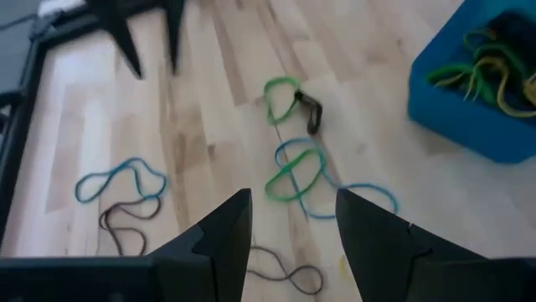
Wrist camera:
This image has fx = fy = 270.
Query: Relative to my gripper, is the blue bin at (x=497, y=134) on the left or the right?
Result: Right
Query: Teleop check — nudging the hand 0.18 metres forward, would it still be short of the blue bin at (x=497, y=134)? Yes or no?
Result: No
